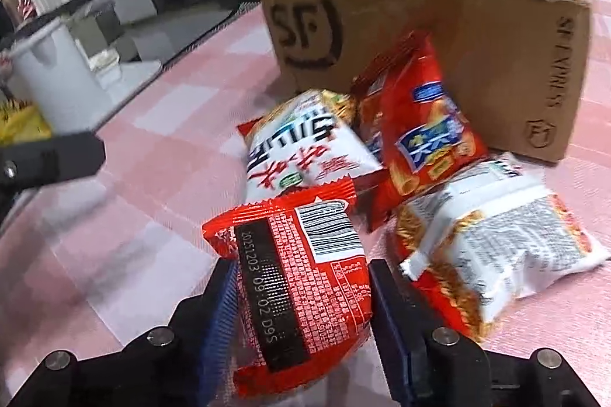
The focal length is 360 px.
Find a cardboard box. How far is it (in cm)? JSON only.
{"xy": [503, 13], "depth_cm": 13.3}
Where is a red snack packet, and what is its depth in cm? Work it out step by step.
Pixel: (302, 279)
Opposite edges: (240, 300), (368, 274)
Span in the image = sqrt((368 - 240)**2 + (300 - 274)**2) = 131 px
Real span ~ 4.3 cm
Distance from the camera = focal length * real span / span in the image = 360 * 4.3 / 131 = 11.8 cm
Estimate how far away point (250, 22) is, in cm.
50.3
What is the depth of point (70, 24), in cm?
105.5
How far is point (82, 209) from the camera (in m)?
0.272
